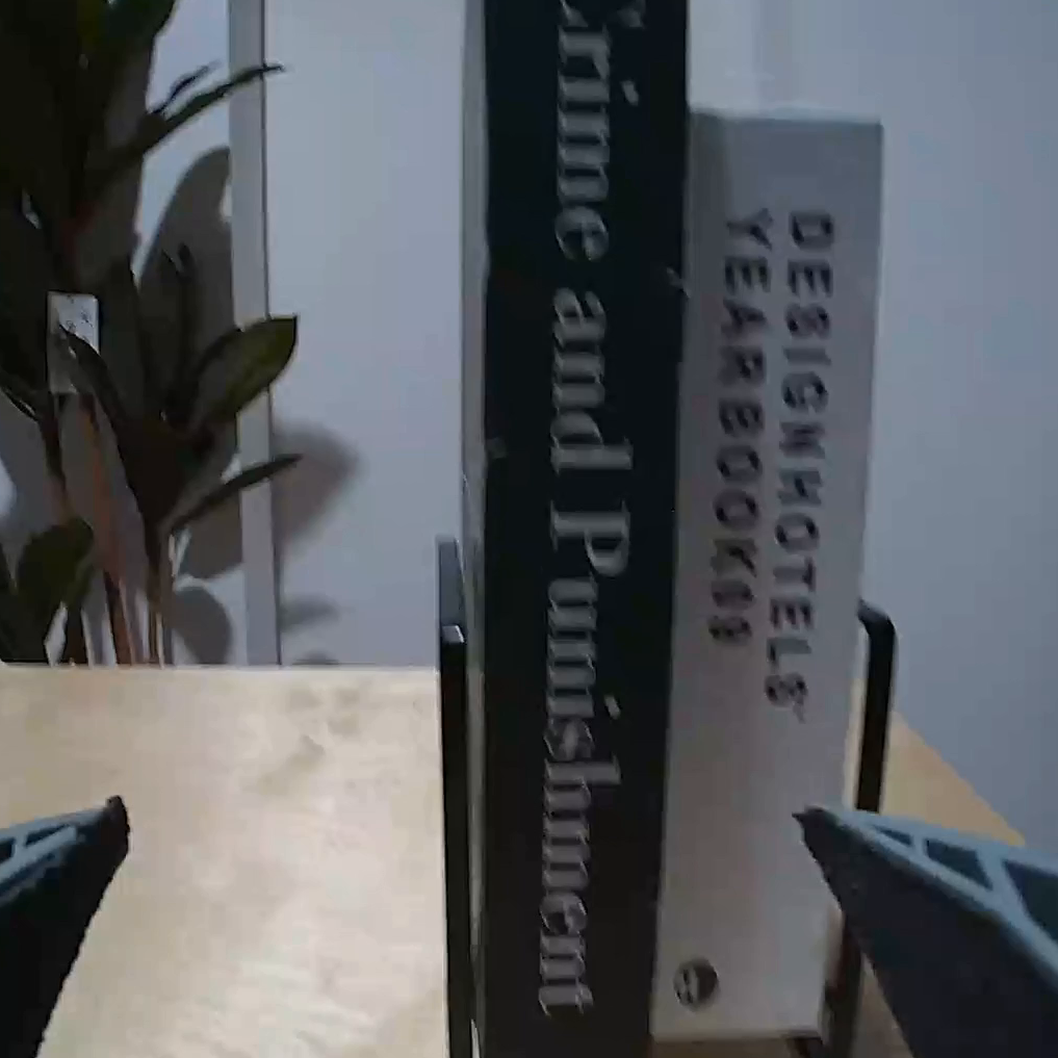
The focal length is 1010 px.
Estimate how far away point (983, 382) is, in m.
1.427
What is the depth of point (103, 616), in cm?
148.8
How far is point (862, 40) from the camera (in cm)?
135.4
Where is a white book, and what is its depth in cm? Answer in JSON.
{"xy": [781, 190], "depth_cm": 21.1}
